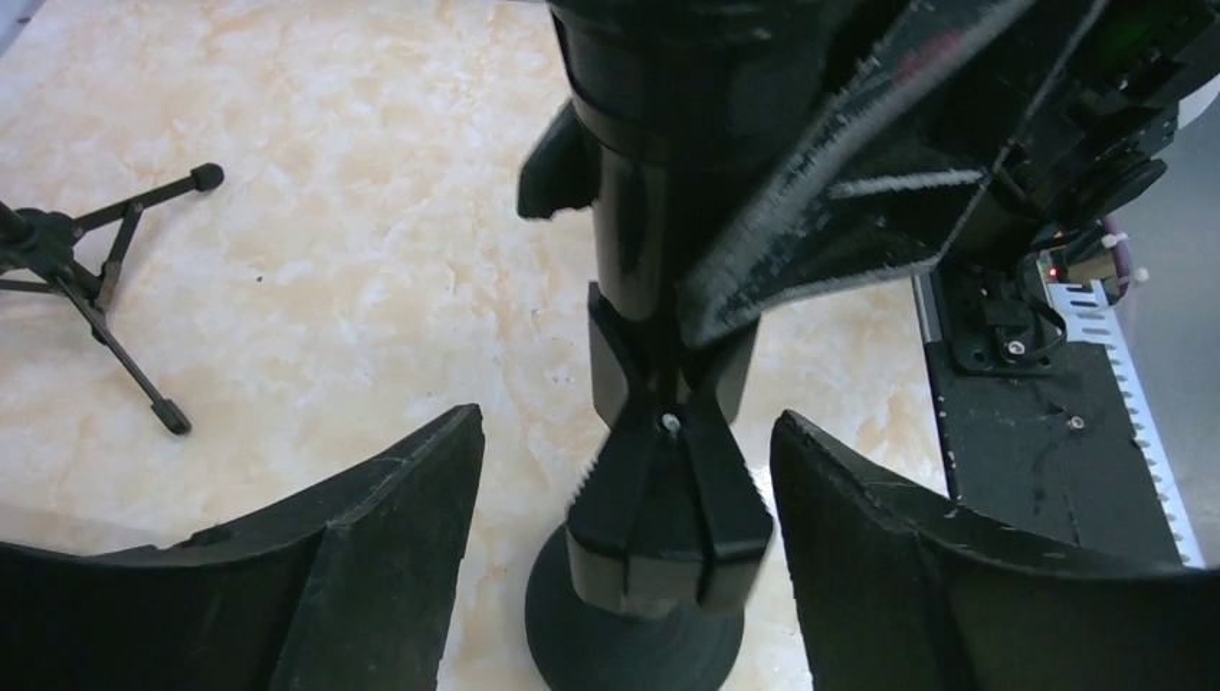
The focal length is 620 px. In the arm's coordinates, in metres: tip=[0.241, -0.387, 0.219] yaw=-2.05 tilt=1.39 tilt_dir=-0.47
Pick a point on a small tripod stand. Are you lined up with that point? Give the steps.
Small tripod stand: at (39, 233)
Where the gripper would land, going straight down: (620, 426)
Gap right in the picture ≈ -0.312 m
Gap up in the picture ≈ 0.156 m
Picture right, in the arm's axes = (cos(yaw), sin(yaw)) = (cos(-2.05), sin(-2.05)) = (-0.461, -0.887)
Picture up, in the arm's axes = (-sin(yaw), cos(yaw)) = (0.887, -0.461)
Move = gap right × picture right + gap up × picture up = -0.312 × (-0.461, -0.887) + 0.156 × (0.887, -0.461) = (0.282, 0.205) m
Goal = tip + move = (0.241, -0.387) + (0.282, 0.205) = (0.523, -0.182) m
Distance to move = √(0.282² + 0.205²) = 0.349 m
Lined up (within 0.02 m)? 0.349 ≥ 0.02, so no
